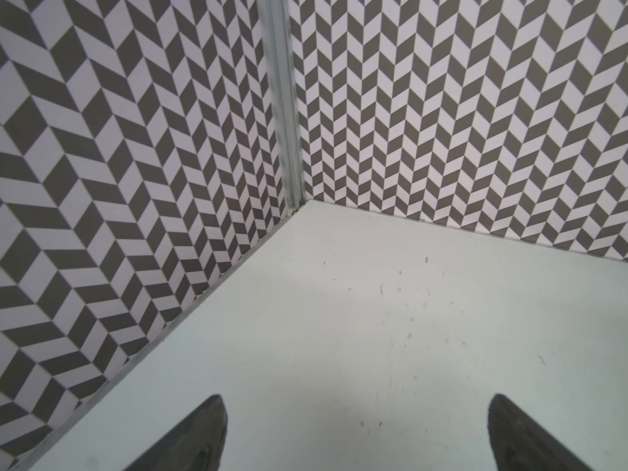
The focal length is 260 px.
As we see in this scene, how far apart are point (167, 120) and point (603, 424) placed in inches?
19.82

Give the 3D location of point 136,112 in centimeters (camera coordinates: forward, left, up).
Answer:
(29.3, 16.9, 11.0)

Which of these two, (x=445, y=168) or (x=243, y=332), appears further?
(x=445, y=168)

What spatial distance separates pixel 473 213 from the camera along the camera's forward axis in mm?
430

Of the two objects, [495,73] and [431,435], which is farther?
[495,73]

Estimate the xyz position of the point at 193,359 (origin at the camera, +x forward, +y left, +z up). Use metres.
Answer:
(0.273, 0.118, -0.118)

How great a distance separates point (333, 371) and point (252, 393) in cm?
7.5

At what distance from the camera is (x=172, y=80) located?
0.324 m

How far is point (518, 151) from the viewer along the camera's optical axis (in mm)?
366

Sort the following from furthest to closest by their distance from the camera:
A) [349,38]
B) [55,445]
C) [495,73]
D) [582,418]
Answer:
1. [349,38]
2. [495,73]
3. [55,445]
4. [582,418]

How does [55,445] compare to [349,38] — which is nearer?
[55,445]

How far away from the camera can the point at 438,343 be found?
25.8 cm

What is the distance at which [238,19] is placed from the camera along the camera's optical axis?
396 millimetres

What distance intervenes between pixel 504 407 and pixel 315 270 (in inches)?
11.78

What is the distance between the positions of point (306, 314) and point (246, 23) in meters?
0.388

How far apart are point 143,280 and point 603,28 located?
598 millimetres

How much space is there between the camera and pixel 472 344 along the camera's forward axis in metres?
0.253

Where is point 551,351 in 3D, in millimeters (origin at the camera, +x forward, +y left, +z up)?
(236, -248, -113)

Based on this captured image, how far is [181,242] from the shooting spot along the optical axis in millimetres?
367

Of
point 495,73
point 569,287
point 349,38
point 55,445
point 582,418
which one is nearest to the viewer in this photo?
point 582,418

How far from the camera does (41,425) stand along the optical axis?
0.836ft

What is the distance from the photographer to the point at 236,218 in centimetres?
45.4

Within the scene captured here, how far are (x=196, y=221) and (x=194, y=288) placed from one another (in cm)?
9.0
